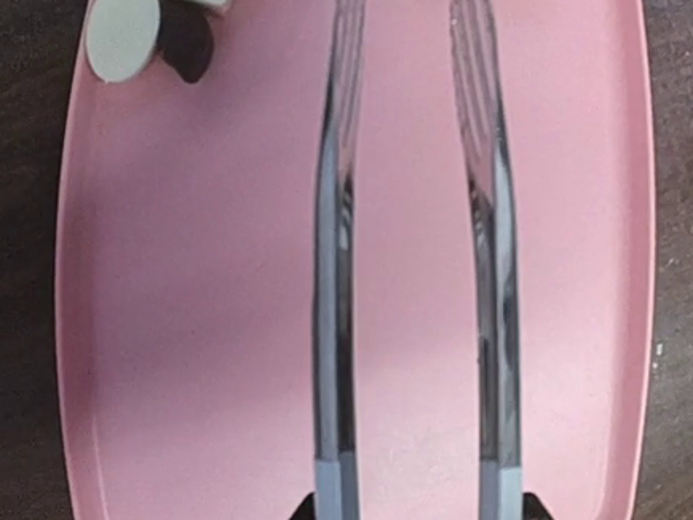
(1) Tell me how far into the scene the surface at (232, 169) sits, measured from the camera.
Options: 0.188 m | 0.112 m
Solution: 0.188 m
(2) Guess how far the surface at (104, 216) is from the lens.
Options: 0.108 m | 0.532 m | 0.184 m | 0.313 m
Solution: 0.184 m
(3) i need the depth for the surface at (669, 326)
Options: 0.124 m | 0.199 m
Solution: 0.199 m
